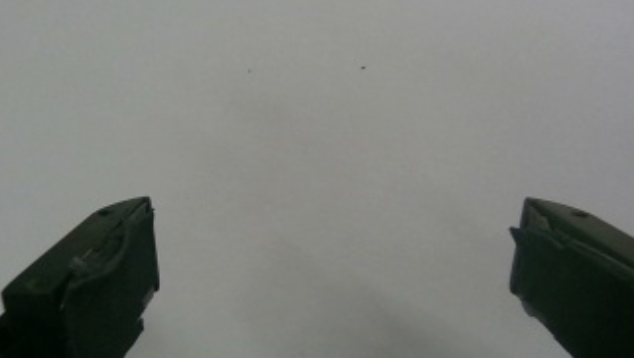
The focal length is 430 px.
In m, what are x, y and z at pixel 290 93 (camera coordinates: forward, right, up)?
(0.178, -0.011, 0.035)

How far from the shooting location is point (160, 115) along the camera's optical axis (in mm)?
165

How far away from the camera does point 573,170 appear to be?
17.1 centimetres

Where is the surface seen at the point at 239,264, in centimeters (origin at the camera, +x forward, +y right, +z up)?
(13.6, -2.5, -2.8)

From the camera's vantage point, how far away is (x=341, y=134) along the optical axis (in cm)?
16.9

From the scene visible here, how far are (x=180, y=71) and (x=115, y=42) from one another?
0.04 m

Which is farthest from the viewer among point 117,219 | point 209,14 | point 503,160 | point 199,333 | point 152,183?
point 209,14

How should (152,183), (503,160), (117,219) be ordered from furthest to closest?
1. (503,160)
2. (152,183)
3. (117,219)

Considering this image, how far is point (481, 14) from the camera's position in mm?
220

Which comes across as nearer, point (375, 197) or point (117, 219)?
point (117, 219)

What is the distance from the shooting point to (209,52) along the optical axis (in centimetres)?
18.7

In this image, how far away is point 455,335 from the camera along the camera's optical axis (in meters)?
0.13

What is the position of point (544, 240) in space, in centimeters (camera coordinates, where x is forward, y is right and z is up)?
(8.3, 4.3, -1.2)

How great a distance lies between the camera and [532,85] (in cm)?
19.5

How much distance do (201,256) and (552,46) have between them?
0.19 meters

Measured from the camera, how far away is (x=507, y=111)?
185 millimetres

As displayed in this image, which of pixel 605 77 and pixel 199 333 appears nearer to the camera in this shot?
pixel 199 333

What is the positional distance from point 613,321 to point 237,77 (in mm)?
152

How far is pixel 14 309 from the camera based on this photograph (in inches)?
2.27

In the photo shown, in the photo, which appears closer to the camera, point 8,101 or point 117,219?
point 117,219

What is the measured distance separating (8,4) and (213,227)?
154 mm

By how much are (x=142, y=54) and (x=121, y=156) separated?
0.178ft

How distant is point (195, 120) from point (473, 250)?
0.11 metres
